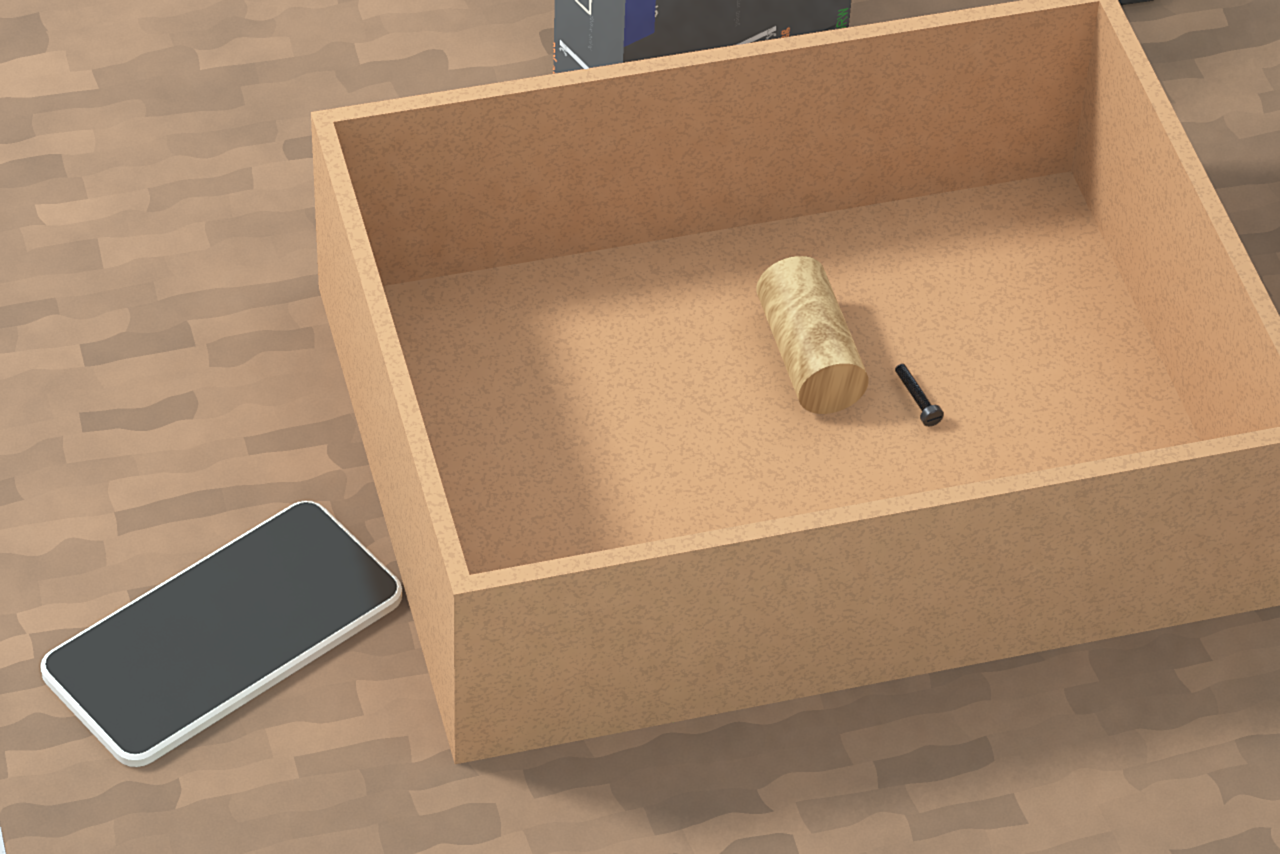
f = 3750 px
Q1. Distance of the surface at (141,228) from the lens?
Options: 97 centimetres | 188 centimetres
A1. 188 centimetres

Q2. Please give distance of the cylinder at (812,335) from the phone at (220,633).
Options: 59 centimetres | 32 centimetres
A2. 32 centimetres

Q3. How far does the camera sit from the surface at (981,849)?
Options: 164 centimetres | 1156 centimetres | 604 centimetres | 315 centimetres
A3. 164 centimetres

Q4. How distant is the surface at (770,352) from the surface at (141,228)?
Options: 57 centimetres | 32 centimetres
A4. 32 centimetres

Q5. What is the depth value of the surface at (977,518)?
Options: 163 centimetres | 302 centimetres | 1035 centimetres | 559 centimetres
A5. 163 centimetres

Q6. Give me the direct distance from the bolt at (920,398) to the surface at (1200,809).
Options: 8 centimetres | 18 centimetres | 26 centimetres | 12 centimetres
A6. 26 centimetres

